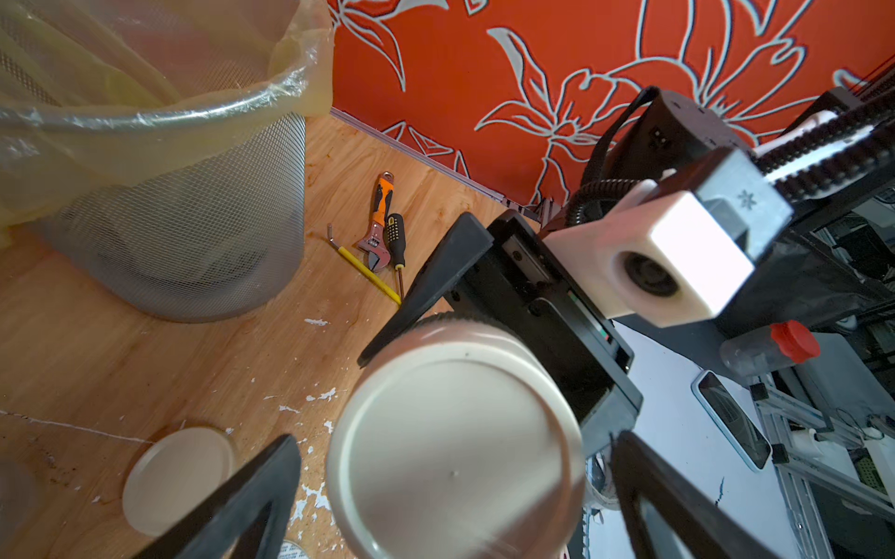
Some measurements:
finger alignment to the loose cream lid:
left: 25.5 cm, down: 20.6 cm
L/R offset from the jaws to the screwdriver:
left: 8.9 cm
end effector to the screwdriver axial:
40.5 cm
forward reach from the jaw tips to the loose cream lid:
11.5 cm
